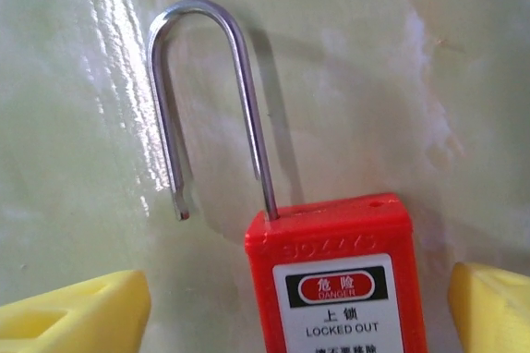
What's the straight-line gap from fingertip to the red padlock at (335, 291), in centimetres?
1.4
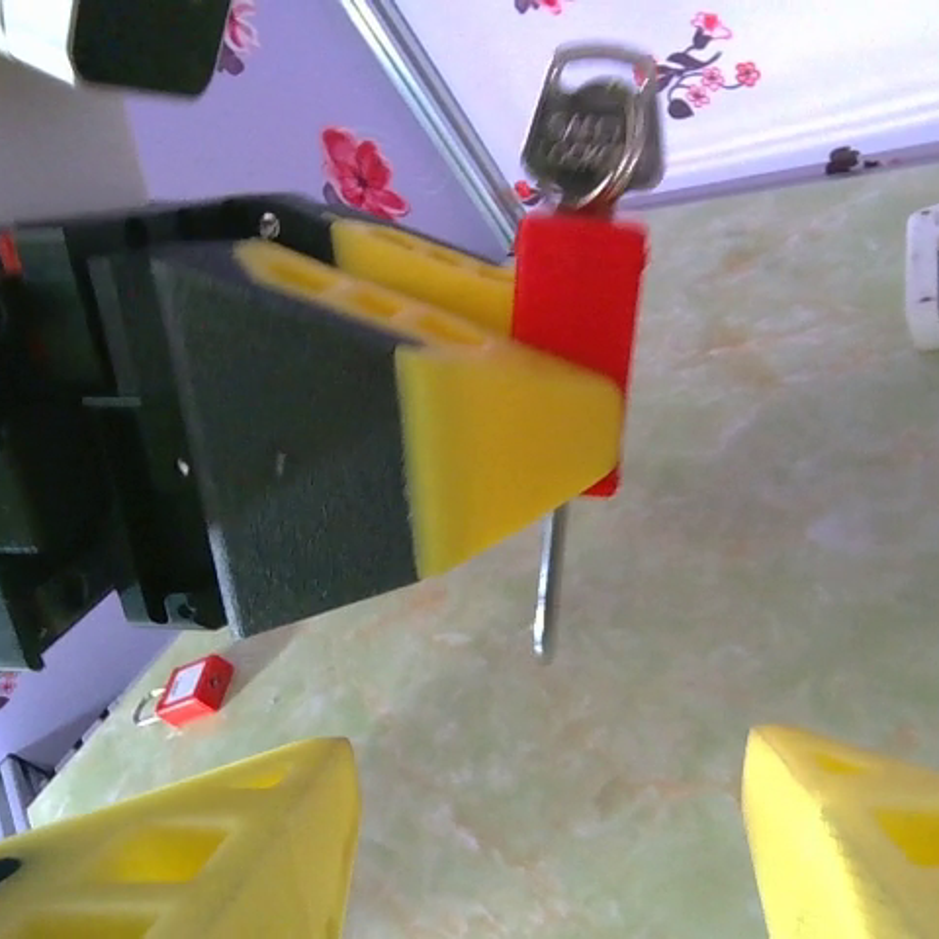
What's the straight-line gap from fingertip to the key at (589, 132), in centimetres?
9.5
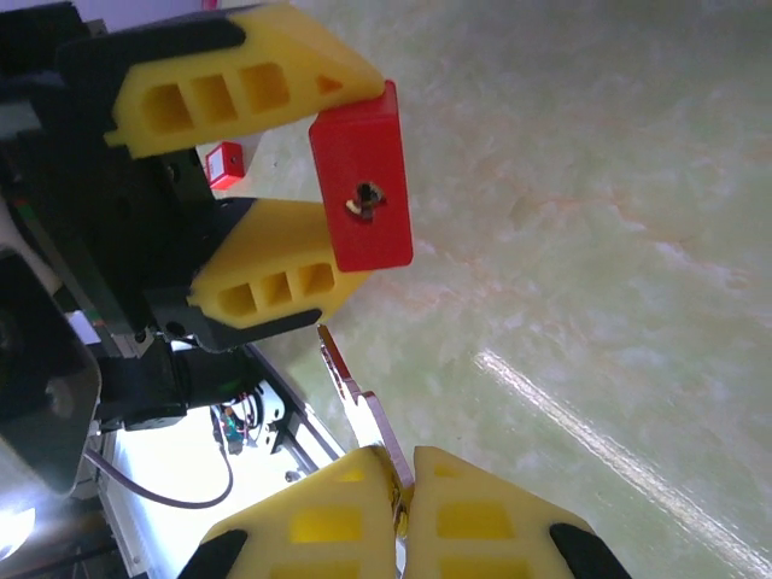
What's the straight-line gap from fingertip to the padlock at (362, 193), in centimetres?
6.3
